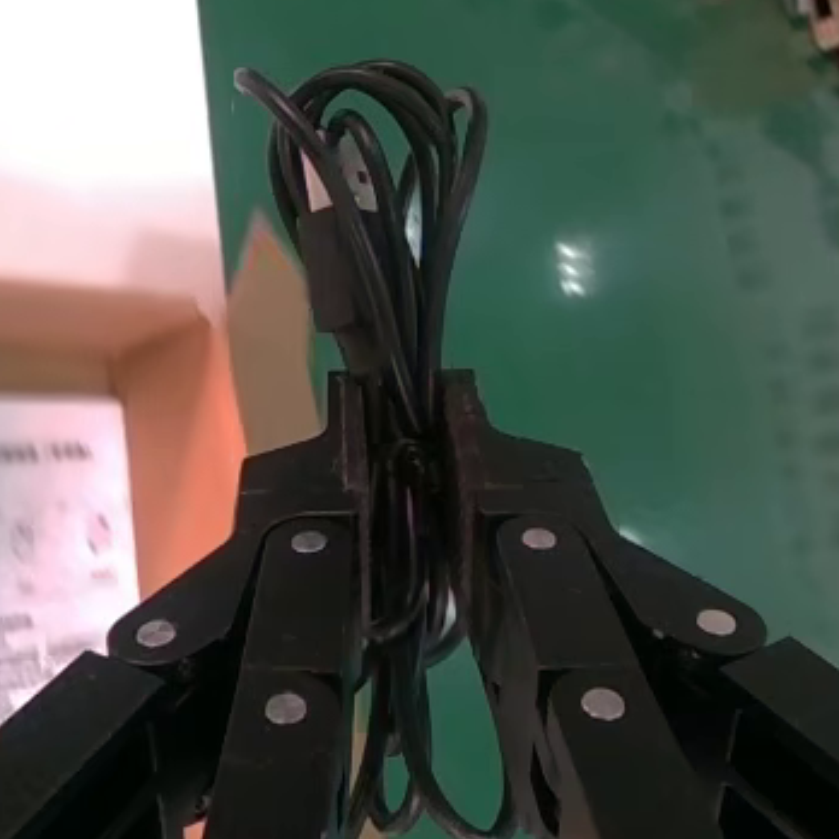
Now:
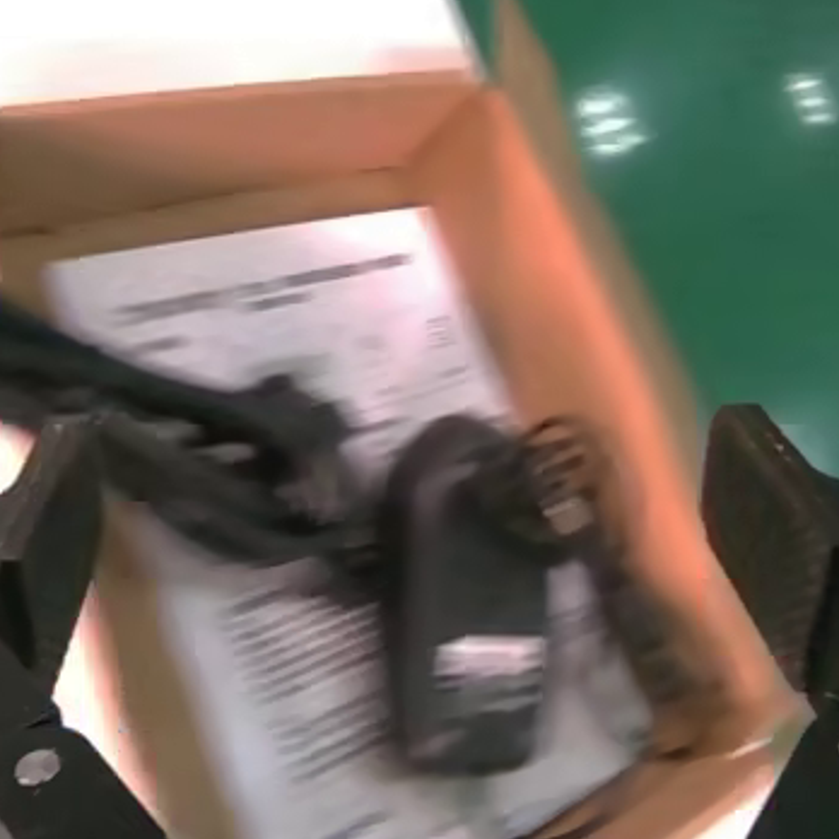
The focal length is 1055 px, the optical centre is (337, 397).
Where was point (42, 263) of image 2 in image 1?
out of view
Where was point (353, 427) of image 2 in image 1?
out of view
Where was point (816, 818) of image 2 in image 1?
on the gripper
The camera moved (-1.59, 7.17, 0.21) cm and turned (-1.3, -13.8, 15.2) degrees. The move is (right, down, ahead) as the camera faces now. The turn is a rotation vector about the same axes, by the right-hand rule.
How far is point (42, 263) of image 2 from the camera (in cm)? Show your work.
Same point in image 1: out of view, so can't triangulate
Depth by eye ≈ 32.7 cm
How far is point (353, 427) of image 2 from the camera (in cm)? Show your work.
Same point in image 1: out of view, so can't triangulate
Depth by eye ≈ 35.3 cm
